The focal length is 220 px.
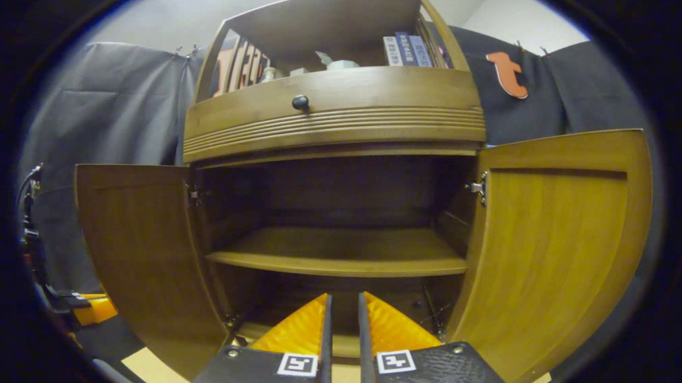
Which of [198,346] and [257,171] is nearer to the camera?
[198,346]

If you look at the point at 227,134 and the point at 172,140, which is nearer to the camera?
the point at 227,134

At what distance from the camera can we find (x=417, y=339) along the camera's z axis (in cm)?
7.4

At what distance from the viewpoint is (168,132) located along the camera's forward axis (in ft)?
2.100

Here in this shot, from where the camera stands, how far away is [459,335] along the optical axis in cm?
25.8

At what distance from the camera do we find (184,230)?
314mm

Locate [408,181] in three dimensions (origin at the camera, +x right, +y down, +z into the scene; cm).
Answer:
(18.5, -3.4, 58.0)

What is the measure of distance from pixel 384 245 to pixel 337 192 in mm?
241

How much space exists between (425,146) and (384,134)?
0.058 meters

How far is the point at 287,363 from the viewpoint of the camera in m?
0.056

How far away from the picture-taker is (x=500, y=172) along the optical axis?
21.1 cm

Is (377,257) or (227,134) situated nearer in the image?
(227,134)

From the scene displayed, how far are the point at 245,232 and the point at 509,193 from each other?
1.819ft

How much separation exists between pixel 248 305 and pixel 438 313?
488 millimetres

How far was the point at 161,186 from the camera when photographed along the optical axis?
0.271 m

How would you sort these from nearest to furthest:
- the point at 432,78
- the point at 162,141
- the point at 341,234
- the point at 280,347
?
the point at 280,347, the point at 432,78, the point at 341,234, the point at 162,141

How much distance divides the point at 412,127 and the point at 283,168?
0.466 m

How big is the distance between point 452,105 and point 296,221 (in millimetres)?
533

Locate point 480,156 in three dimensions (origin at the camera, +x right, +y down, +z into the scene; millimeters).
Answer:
(190, -59, 253)

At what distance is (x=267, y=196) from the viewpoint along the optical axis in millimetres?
646

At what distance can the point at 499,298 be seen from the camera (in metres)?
0.183

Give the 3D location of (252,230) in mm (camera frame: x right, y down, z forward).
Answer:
(-240, 118, 546)

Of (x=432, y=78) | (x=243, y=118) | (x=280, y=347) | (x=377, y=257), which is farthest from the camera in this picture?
(x=377, y=257)
